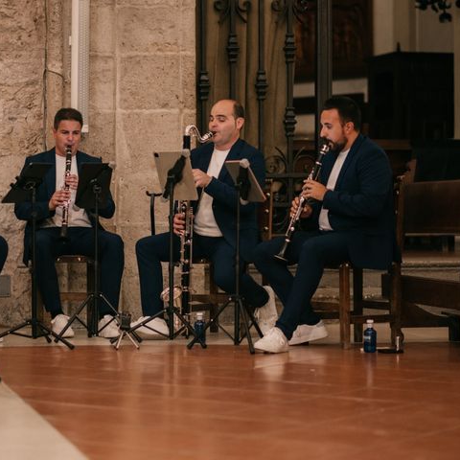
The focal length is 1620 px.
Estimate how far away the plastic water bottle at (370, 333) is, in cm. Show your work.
Opposite edges: (370, 318), (369, 353)
True size ≈ 17.7 cm
Apparent size = sqrt((370 - 369)^2 + (353 - 318)^2) = 35 px
Depth = focal length * true size / apparent size = 1620 * 17.7 / 35 = 819.3 cm
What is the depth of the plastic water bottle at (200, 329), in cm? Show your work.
Opposite edges: (198, 311), (200, 343)
True size ≈ 17.0 cm
Apparent size = sqrt((200 - 198)^2 + (343 - 311)^2) = 32 px
Depth = focal length * true size / apparent size = 1620 * 17.0 / 32 = 860.6 cm
